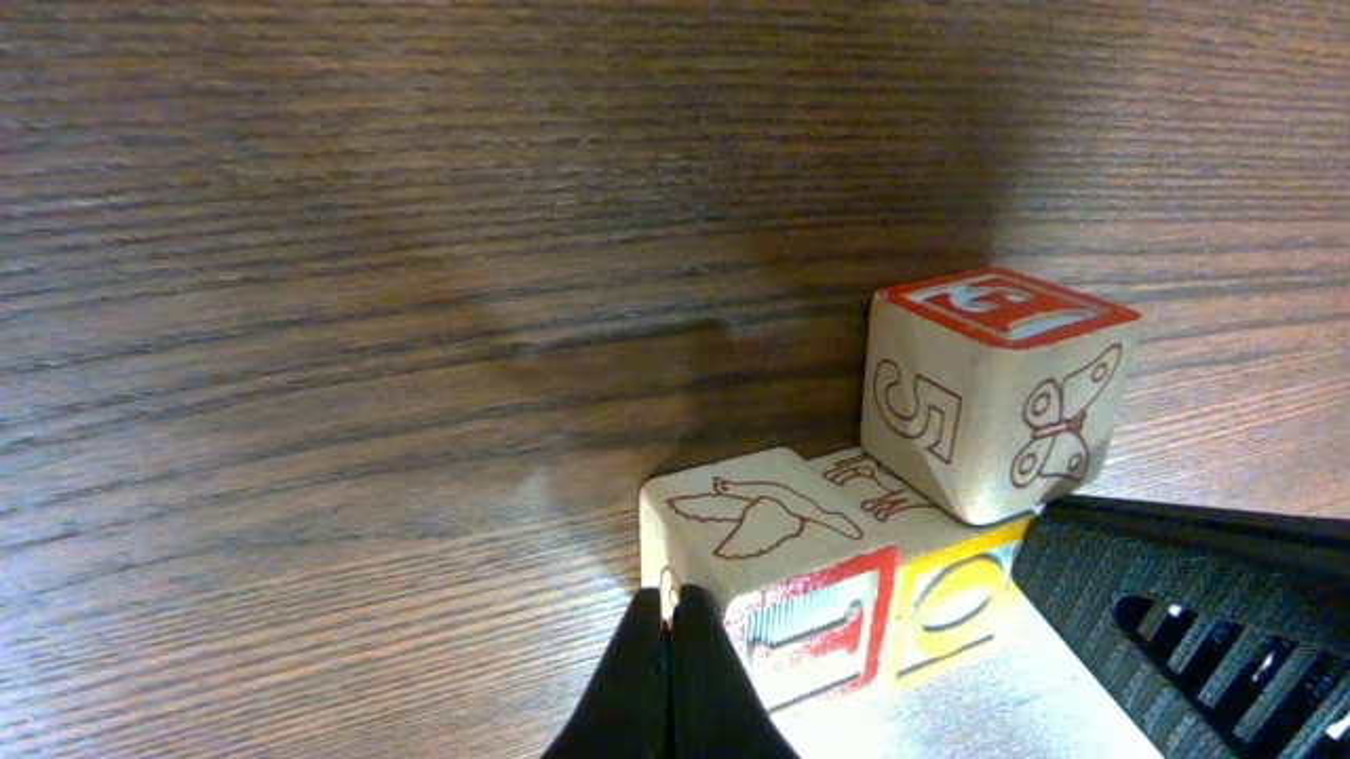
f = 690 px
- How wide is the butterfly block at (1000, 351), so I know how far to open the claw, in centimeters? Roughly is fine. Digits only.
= 4
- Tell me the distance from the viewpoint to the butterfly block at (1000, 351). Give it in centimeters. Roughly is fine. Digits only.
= 10
